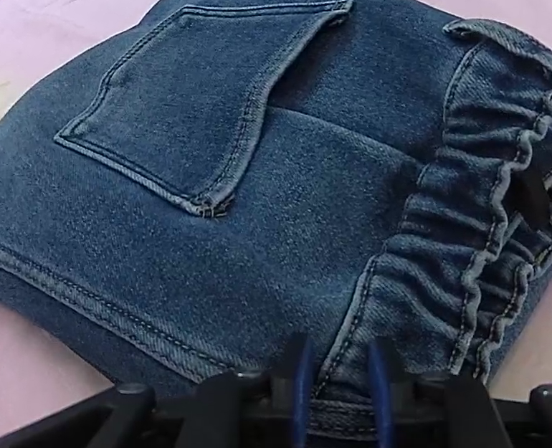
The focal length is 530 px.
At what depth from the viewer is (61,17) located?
0.51m

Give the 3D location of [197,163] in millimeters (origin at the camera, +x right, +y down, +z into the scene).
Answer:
(-31, -24, 215)

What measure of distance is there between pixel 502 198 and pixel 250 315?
0.276ft

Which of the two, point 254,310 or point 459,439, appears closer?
point 459,439

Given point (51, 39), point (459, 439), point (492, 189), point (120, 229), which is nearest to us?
point (459, 439)

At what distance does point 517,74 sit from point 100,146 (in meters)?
0.16

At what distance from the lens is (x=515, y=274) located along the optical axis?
0.15 meters

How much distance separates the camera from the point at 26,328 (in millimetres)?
250

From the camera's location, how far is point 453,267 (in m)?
0.15

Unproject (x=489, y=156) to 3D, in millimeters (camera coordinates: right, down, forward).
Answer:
(65, -21, 160)

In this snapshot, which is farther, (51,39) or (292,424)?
(51,39)

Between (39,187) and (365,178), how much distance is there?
135mm

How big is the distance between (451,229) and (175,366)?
0.298ft

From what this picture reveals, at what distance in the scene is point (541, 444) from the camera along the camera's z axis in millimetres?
77

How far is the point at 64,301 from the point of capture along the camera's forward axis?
17.8 centimetres

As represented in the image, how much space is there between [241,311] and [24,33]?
501 millimetres

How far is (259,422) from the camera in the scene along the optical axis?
0.09 metres

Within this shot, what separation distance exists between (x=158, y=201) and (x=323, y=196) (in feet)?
0.21

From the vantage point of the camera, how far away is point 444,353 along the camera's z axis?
0.13 m

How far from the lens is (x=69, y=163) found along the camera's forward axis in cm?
22.1

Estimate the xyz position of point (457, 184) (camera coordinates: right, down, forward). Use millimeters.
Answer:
(55, -12, 162)

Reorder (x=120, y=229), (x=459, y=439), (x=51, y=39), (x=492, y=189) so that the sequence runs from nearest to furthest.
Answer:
(x=459, y=439), (x=492, y=189), (x=120, y=229), (x=51, y=39)
